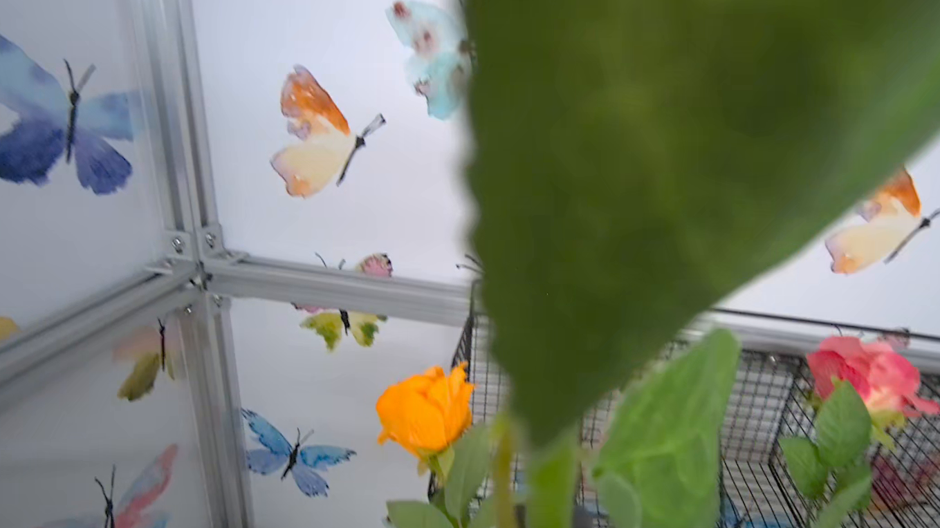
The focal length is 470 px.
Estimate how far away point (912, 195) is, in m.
0.44
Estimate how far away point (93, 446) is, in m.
0.41
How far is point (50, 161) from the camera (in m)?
0.36
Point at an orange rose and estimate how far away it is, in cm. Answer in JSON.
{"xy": [423, 407], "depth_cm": 30.9}
